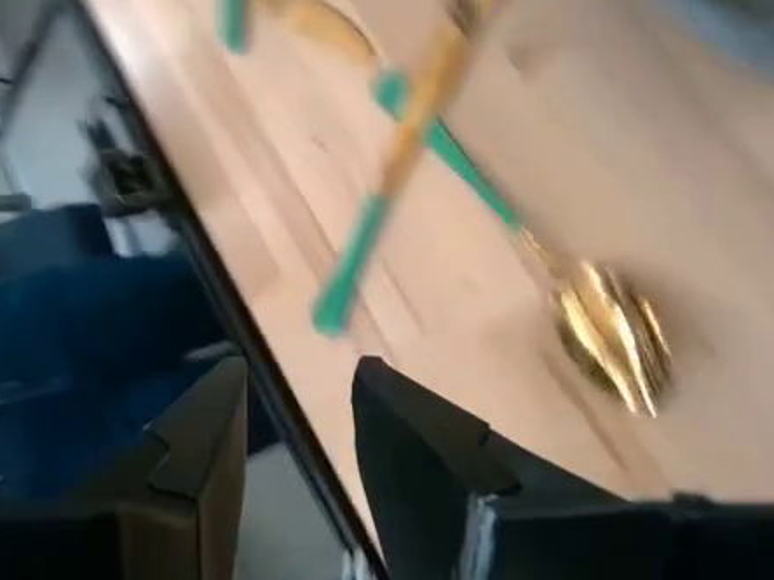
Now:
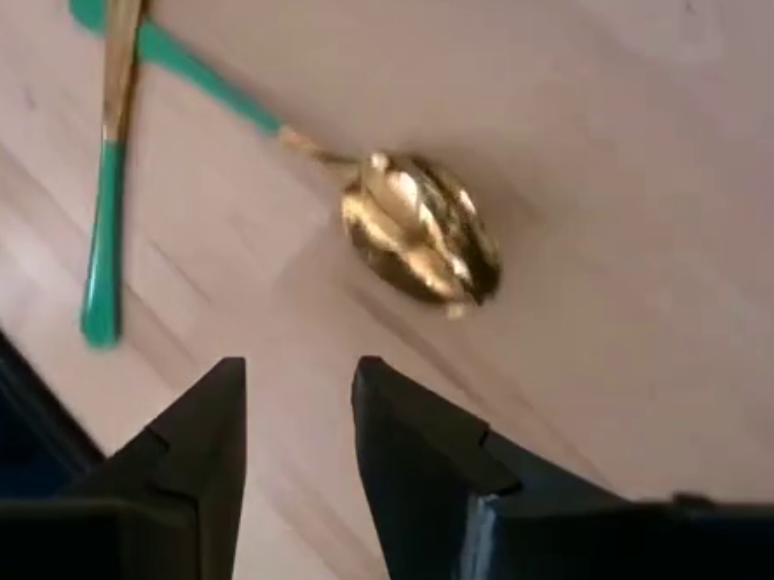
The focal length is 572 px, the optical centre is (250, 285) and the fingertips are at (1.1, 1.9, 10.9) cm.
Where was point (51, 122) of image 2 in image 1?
[329, 163]
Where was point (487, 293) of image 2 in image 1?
[660, 400]
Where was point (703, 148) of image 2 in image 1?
out of view
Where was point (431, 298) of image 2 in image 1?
[617, 395]
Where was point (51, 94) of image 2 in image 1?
[337, 144]
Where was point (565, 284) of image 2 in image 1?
[723, 409]
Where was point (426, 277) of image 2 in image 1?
[616, 382]
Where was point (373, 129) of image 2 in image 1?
[591, 244]
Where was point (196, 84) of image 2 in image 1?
[460, 174]
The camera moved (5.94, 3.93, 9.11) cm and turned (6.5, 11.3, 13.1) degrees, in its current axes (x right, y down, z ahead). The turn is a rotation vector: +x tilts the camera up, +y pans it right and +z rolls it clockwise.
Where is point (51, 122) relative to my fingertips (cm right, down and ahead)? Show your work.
Match in image 1: (329, 163)
Lens distortion: small
Without the rotation = (329, 163) rotated by (-6.5, -11.3, -13.1) degrees = (194, 228)
Shift in x = 194 - 51 = 143 px
Pixels from centre = 194 - 250 = -56 px
Depth = (focal length × move right - pixels from centre × move ahead) / shift = (572 × 5.94 - (-56) × 9.11) / 143 = (3397.68 - (-510.16)) / 143 = 3907.84 / 143 = 27.3 cm
Right of the camera = (x - centre x) × depth / focal length = (51 - 250) × 27.3 / 572 = -9.5 cm
Down from the camera = (y - centre y) × depth / focal length = (122 - 285) × 27.3 / 572 = -7.8 cm
Offset = (right, down, depth) - fingertips = (-9.5, -7.8, 27.3) - (1.1, 1.9, 10.9) = (-10.6, -9.7, 16.4) cm
Is that point where the fingertips would close? no
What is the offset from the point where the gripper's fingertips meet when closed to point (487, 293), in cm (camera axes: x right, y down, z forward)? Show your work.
Match in image 1: (660, 400)
Lens distortion: small
Without the rotation = (660, 400) rotated by (-6.5, -11.3, -13.1) degrees = (535, 376)
Shift in y = 376 - 293 = 83 px
Pixels from centre = 376 - 285 = 91 px
Depth = (focal length × move down - pixels from centre × move ahead) / shift = (572 × 3.93 - 91 × 9.11) / 83 = (2247.96 - 829.01) / 83 = 1418.95 / 83 = 17.1 cm
Right of the camera = (x - centre x) × depth / focal length = (487 - 250) × 17.1 / 572 = 7.1 cm
Down from the camera = (y - centre y) × depth / focal length = (293 - 285) × 17.1 / 572 = 0.2 cm
Offset = (right, down, depth) - fingertips = (7.1, 0.2, 17.1) - (1.1, 1.9, 10.9) = (6.0, -1.7, 6.2) cm
Is that point where the fingertips would close? no
